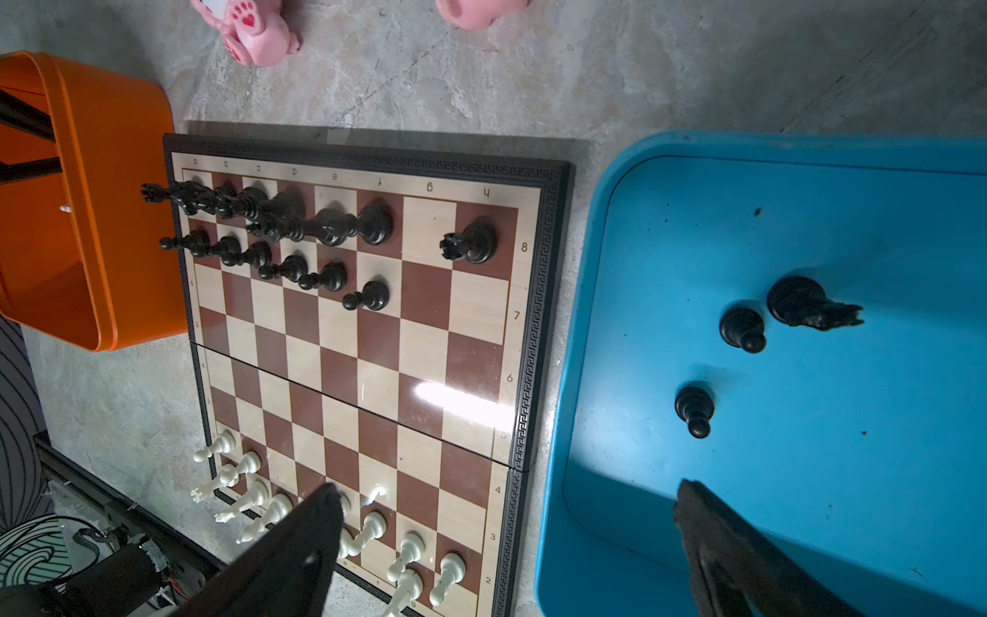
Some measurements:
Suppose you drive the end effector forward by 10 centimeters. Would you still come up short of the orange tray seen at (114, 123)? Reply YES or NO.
YES
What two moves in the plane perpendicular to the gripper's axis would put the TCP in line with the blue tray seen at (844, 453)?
right: 13.8 centimeters, down: 2.6 centimeters
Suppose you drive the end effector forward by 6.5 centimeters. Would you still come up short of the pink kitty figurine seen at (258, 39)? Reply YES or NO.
YES
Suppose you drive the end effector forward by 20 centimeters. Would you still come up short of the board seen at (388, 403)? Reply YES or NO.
NO
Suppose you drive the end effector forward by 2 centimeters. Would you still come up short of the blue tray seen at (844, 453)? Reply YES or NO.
YES
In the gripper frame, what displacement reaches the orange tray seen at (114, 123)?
left: 25.6 centimeters, up: 8.4 centimeters, forward: 19.6 centimeters
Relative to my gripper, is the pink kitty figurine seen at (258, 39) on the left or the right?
left
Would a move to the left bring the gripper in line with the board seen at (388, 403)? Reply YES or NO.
YES
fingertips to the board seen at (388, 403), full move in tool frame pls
left: 6.9 centimeters, down: 5.7 centimeters, forward: 10.1 centimeters
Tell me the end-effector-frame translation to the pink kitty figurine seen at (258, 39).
left: 12.7 centimeters, up: 12.1 centimeters, forward: 15.8 centimeters
